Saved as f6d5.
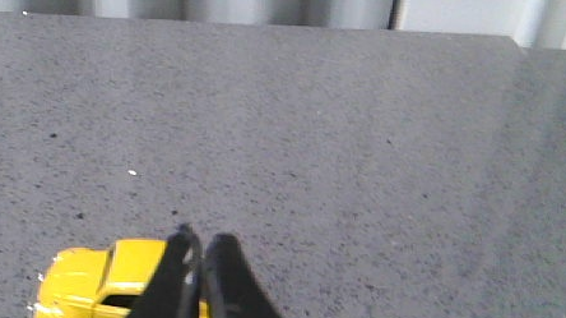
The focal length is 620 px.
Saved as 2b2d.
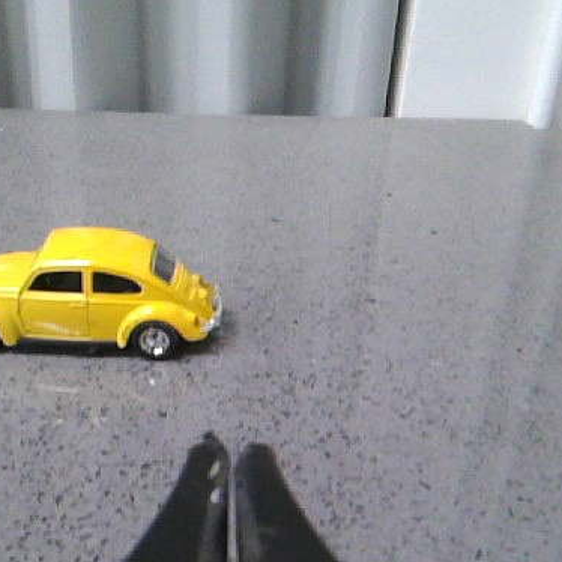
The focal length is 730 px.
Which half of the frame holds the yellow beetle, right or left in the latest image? left
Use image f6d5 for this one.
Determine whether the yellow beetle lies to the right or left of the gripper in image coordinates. left
